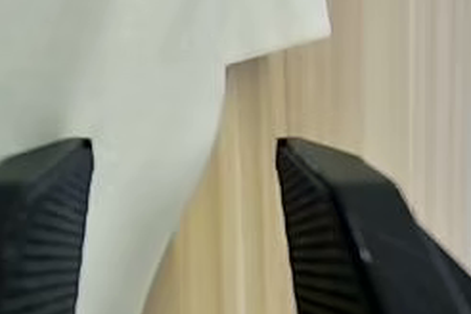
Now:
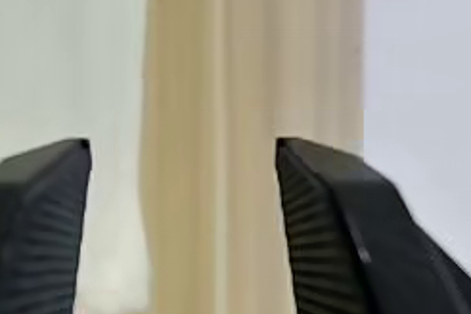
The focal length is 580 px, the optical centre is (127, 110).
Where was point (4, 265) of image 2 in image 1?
on the gripper
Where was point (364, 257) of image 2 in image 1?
on the gripper
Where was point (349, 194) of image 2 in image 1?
on the gripper
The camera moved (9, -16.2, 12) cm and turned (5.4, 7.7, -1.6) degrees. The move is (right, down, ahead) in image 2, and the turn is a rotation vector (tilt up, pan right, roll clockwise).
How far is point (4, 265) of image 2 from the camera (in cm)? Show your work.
Match in image 1: it moves with the camera, so can't triangulate
Depth ≈ 6.2 cm
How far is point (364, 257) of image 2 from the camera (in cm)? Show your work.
Match in image 1: it moves with the camera, so can't triangulate
Depth ≈ 6.3 cm
